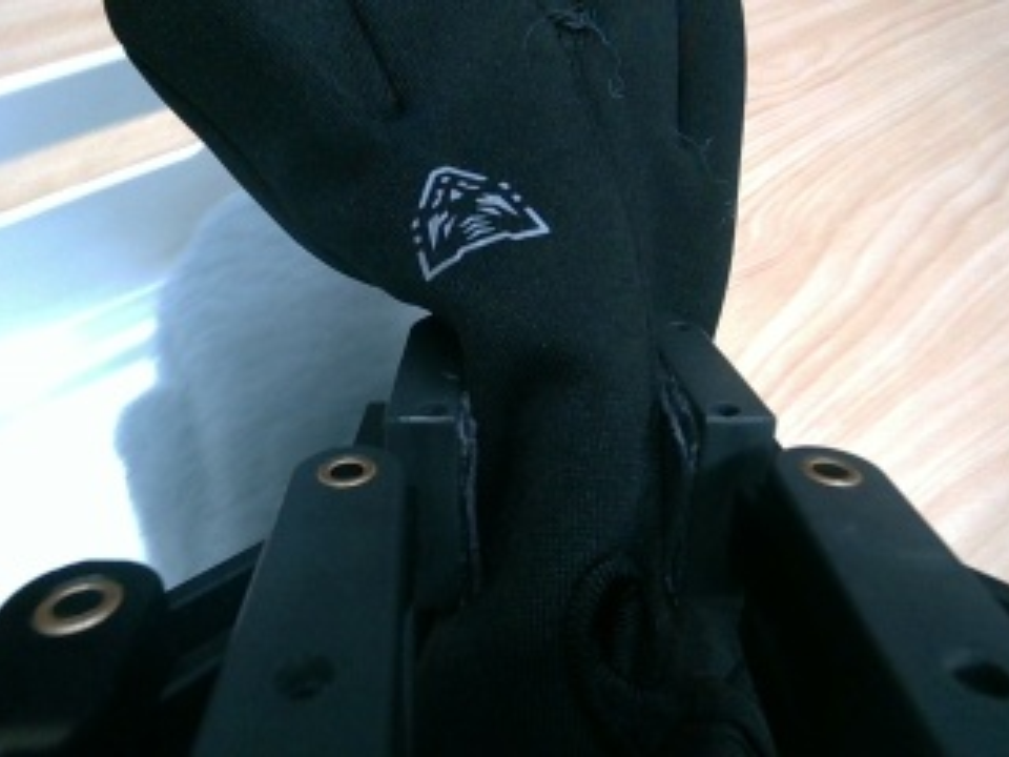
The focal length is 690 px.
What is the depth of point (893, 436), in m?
0.299
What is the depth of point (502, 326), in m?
0.089
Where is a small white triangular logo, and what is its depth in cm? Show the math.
Position in the image: (474, 225)
Edge pixels: (413, 232), (515, 191)
Span in the image = √((515 - 413)² + (232 - 191)²) = 110 px
Real span ≈ 1.5 cm
Distance = focal length × real span / span in the image = 690 × 1.5 / 110 = 9.4 cm
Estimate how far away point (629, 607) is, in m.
0.084
